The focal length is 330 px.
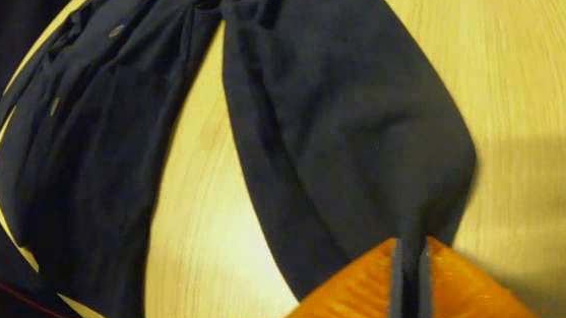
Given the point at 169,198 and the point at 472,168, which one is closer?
the point at 472,168

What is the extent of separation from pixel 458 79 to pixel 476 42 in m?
0.045

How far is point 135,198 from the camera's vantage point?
0.222m

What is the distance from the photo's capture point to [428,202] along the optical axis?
0.145 m

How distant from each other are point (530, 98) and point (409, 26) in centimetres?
10.7

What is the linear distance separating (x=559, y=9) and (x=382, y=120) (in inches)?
8.01

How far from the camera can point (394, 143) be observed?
0.167 meters

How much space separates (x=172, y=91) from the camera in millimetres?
253

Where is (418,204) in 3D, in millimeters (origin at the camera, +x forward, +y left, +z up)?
(146, -62, -25)

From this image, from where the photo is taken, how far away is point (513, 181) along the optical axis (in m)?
0.143

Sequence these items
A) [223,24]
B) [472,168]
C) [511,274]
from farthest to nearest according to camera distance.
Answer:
1. [223,24]
2. [472,168]
3. [511,274]

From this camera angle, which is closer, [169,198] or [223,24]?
[169,198]

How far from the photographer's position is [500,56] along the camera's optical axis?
181 millimetres

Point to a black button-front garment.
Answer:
[98, 100]

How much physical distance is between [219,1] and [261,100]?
0.525ft

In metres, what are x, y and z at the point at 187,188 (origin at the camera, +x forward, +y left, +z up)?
(0.213, 0.064, -0.021)

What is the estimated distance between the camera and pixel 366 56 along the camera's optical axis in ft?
0.656

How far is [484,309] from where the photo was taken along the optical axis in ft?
0.252
